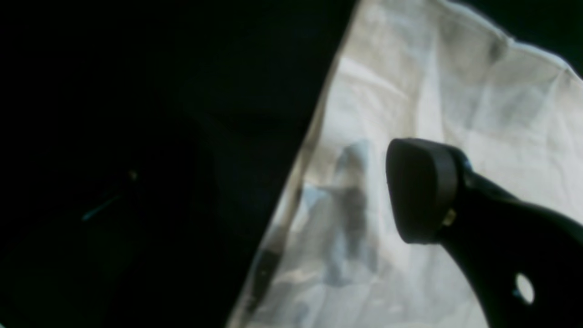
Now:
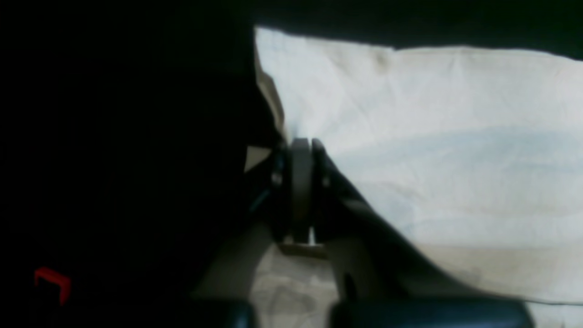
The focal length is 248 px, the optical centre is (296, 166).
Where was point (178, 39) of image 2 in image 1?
[182, 160]
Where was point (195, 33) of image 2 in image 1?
[203, 157]
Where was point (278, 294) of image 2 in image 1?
out of view
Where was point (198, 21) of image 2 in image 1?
[209, 145]
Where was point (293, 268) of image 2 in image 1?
out of view
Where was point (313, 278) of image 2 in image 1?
out of view
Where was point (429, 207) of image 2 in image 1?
out of view
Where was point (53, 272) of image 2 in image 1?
out of view
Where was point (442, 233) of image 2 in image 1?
out of view
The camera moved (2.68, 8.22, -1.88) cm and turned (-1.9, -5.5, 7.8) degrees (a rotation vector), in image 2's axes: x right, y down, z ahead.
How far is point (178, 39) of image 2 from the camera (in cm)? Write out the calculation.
Match in image 1: (182, 160)
Lens distortion: small
Without the rotation = (182, 160) rotated by (1.9, 5.5, -7.8) degrees = (209, 166)
Disparity in y = 166 − 39 = 127 px
Pixels from centre = 166 − 166 = 0 px
Depth = (focal length × move down − pixels from centre × move ahead) ÷ disparity = (248 × 8.22 − 0 × (-1.88)) ÷ 127 = (2038.56 − 0) ÷ 127 = 2038.56 ÷ 127 = 16.1 cm
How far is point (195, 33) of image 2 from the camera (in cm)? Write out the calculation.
Match in image 1: (203, 157)
Lens distortion: small
Without the rotation = (203, 157) rotated by (1.9, 5.5, -7.8) degrees = (228, 160)
Disparity in y = 160 − 33 = 127 px
Pixels from centre = 160 − 166 = -6 px
Depth = (focal length × move down − pixels from centre × move ahead) ÷ disparity = (248 × 8.22 − (-6) × (-1.88)) ÷ 127 = (2038.56 − 11.28) ÷ 127 = 2027.28 ÷ 127 = 16.0 cm
